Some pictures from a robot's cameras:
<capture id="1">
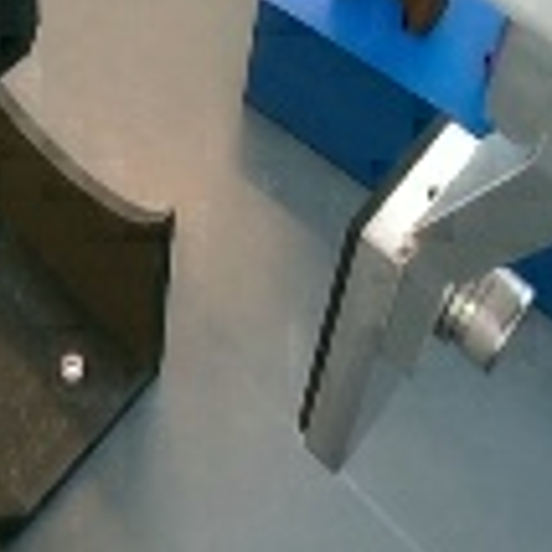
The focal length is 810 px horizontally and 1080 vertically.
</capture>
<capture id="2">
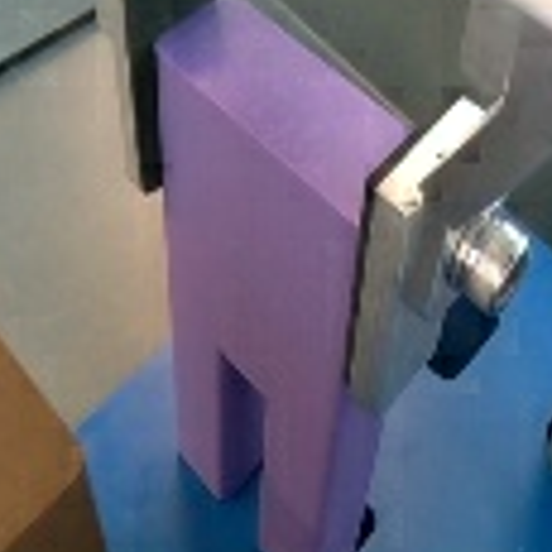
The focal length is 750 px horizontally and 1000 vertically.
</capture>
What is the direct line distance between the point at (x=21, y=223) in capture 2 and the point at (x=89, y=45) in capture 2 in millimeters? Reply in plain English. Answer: Straight-line distance, the point at (x=21, y=223) in capture 2 to the point at (x=89, y=45) in capture 2: 98 mm.
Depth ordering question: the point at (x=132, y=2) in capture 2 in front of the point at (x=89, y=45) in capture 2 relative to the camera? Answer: yes
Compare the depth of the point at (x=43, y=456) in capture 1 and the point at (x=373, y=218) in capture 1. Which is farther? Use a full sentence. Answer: From the camera's viewpoint, the farther of the point at (x=43, y=456) in capture 1 and the point at (x=373, y=218) in capture 1 is the point at (x=43, y=456) in capture 1.
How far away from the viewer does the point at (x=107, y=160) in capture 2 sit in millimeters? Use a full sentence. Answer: In camera coordinates, the point at (x=107, y=160) in capture 2 has a depth of 350 mm.
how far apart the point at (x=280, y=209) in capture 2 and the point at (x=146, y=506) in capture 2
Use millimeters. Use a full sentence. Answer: The point at (x=146, y=506) in capture 2 lies at a distance from the point at (x=280, y=209) in capture 2 of about 100 mm.
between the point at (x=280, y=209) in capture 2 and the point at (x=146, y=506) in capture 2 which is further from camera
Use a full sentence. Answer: Of the pair the point at (x=280, y=209) in capture 2 and the point at (x=146, y=506) in capture 2, the one farther out is the point at (x=146, y=506) in capture 2.
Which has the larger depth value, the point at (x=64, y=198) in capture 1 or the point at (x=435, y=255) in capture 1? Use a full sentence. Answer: Measured from the camera, the farther of the point at (x=64, y=198) in capture 1 and the point at (x=435, y=255) in capture 1 is the point at (x=64, y=198) in capture 1.
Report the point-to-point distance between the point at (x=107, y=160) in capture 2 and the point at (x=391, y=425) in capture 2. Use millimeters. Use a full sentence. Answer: The actual distance between the point at (x=107, y=160) in capture 2 and the point at (x=391, y=425) in capture 2 is close to 186 mm.
